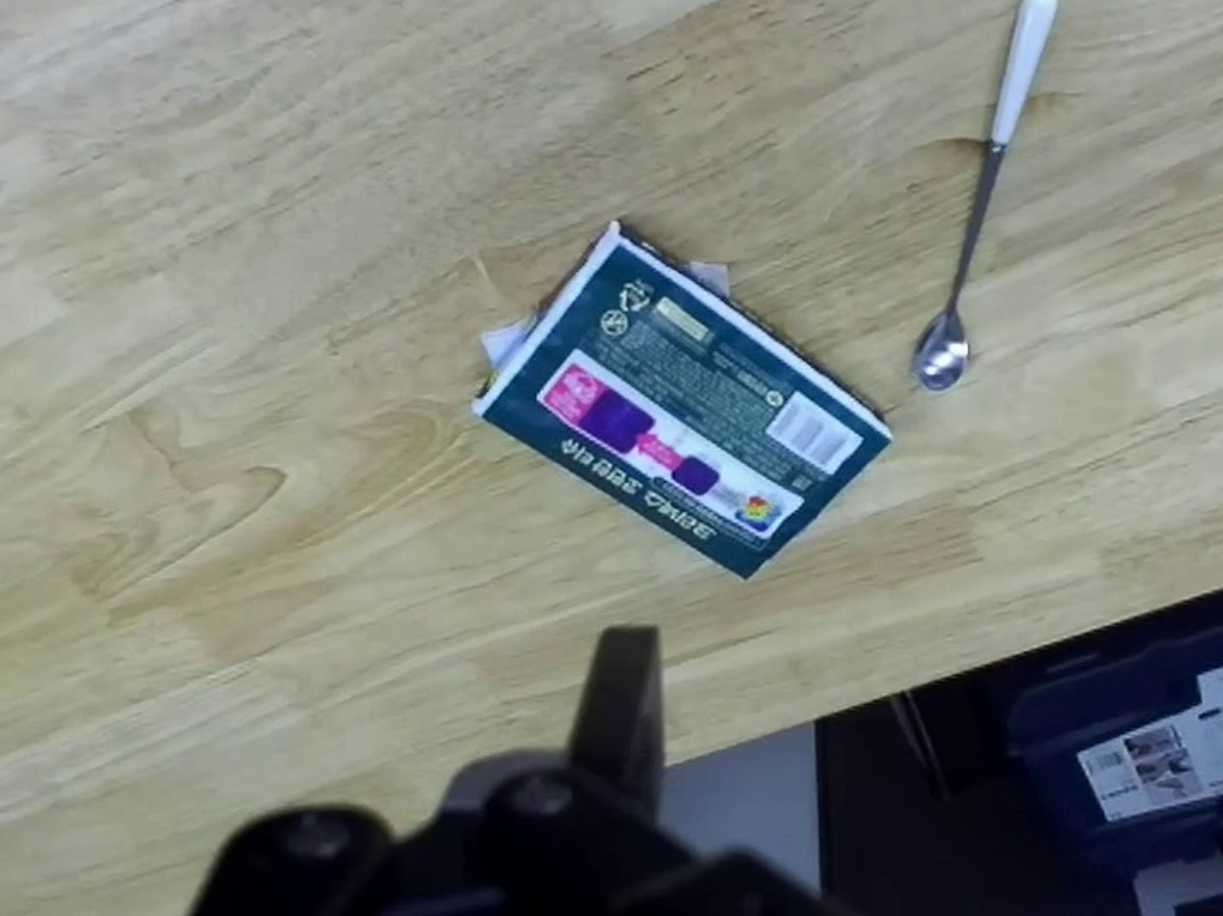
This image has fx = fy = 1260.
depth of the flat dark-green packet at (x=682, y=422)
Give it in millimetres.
Roughly 567 mm.
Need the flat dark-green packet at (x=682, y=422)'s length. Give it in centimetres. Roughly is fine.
Roughly 16 cm.
